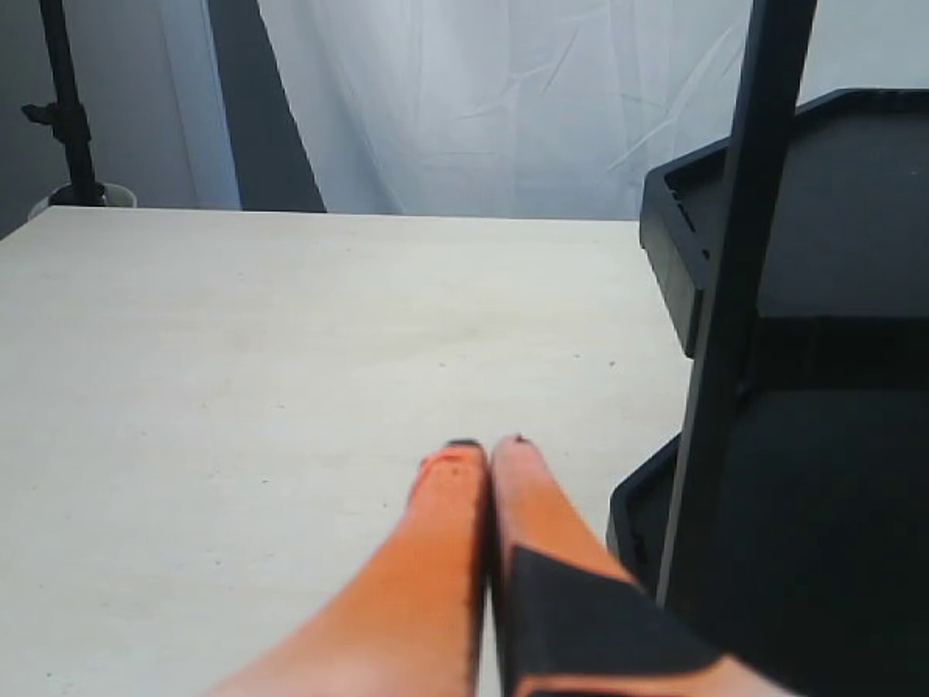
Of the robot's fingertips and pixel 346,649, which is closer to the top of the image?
the robot's fingertips
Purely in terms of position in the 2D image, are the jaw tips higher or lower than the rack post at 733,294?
lower
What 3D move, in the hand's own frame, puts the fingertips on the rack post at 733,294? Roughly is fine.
right by 2 in / up by 0 in / forward by 3 in
